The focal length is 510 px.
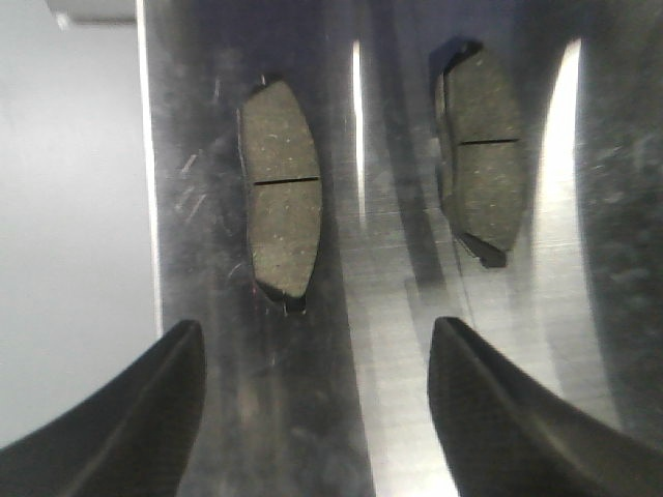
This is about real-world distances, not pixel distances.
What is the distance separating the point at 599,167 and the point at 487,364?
0.22 metres

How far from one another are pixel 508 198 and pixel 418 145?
5.1 centimetres

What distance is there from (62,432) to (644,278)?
0.913 ft

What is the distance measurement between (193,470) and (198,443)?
1.1cm

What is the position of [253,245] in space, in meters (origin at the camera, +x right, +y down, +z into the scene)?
(-0.028, 0.008, 0.233)

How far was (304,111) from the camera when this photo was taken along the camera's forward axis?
25.2 cm

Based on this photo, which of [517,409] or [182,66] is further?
[182,66]

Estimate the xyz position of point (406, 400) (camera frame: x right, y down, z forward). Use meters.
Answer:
(0.043, 0.081, 0.241)

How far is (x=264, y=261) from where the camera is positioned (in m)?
0.23

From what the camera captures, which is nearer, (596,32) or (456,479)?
(456,479)

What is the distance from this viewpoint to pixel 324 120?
0.830ft

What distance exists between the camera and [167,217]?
239mm

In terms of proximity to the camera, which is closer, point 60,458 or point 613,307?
point 60,458

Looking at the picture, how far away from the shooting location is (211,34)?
253 mm

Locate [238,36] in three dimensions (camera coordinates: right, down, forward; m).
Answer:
(-0.038, -0.096, 0.254)

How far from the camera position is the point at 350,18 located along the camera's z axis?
261 mm

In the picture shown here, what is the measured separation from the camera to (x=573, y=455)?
0.06 meters

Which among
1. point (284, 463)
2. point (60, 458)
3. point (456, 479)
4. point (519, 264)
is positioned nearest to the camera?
point (60, 458)

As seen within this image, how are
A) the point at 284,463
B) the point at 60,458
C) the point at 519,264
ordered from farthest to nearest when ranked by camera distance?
1. the point at 519,264
2. the point at 284,463
3. the point at 60,458

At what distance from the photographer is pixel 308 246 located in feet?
0.77

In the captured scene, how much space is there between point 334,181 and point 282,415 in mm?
112

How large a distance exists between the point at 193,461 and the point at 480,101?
0.709 ft

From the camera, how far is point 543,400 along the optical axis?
0.08 m
